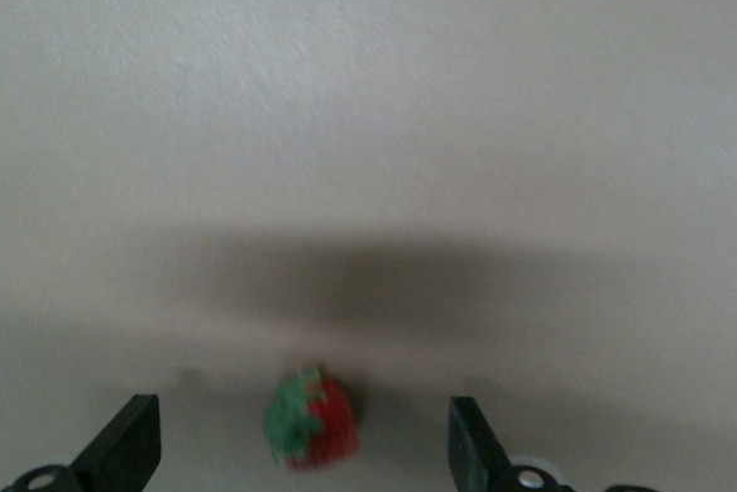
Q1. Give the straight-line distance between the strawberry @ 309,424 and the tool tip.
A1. Approx. 0.6 centimeters

